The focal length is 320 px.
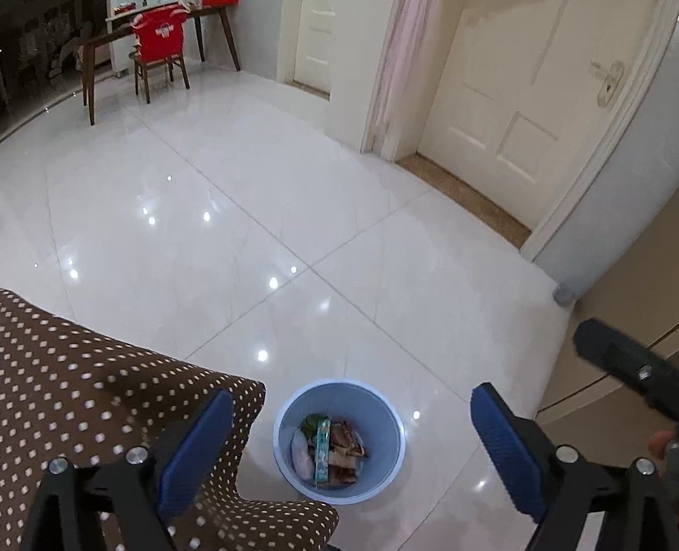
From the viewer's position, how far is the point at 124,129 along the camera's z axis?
1.66m

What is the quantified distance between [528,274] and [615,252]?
45.8 centimetres

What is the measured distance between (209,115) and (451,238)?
1699 millimetres

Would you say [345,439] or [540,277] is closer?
[345,439]

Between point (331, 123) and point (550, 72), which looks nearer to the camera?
point (550, 72)

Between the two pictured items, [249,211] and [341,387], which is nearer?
[341,387]

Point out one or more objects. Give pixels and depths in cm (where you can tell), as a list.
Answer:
- red-covered chair (161, 47)
- light blue bin (395, 446): 56.5 cm

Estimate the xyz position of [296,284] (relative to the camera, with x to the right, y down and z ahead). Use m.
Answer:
(-0.144, 0.029, 1.048)

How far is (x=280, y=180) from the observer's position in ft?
4.56

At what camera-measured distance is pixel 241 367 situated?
2.769 ft

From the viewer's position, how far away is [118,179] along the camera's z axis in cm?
130.5

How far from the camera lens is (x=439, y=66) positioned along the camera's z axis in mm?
1289

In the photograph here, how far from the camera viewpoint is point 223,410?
0.10m

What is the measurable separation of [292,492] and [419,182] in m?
1.46

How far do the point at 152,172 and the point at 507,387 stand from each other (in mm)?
1823

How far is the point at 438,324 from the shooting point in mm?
1025

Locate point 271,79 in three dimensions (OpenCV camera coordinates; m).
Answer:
(-0.592, -1.708, 2.323)

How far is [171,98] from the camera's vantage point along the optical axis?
78.42 inches
